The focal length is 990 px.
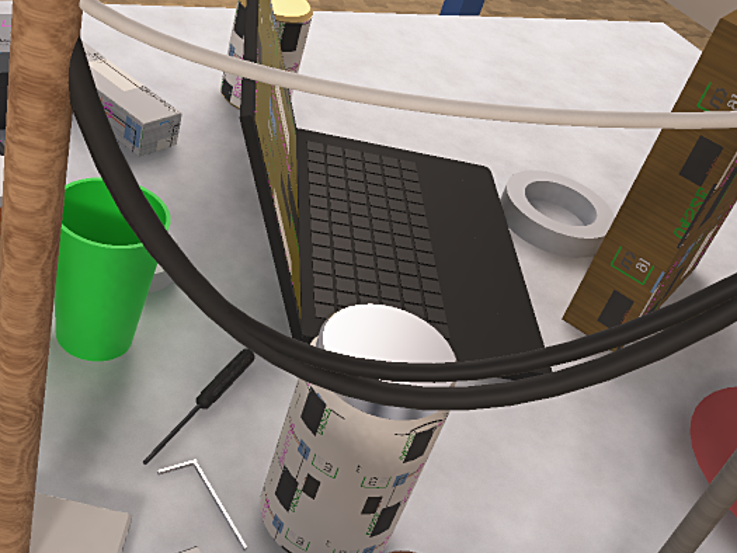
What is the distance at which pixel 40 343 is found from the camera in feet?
1.38

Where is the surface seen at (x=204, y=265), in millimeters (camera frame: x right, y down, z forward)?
(-133, -8, 799)

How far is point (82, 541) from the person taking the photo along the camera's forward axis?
0.55 m

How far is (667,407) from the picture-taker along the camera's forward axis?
82.1 cm

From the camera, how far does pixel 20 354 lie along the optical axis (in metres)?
0.42

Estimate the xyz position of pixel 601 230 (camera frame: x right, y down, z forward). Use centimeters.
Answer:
(22.6, -4.4, 96.9)

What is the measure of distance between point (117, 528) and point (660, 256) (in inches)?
18.70

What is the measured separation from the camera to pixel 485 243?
3.010ft

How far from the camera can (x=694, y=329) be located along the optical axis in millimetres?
400

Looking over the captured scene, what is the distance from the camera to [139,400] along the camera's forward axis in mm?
668

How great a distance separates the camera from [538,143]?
1133mm

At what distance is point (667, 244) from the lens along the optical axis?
794 millimetres

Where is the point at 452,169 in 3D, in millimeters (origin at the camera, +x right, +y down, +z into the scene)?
(85, -109, 1009)
